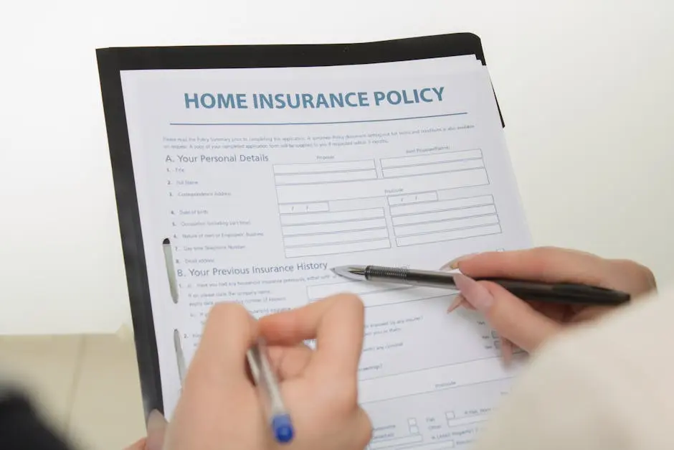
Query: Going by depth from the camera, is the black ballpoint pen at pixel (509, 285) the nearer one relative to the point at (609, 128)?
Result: yes
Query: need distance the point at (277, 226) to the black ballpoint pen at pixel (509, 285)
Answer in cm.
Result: approximately 11.5 centimeters
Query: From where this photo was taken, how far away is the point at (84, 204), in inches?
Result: approximately 20.7 inches
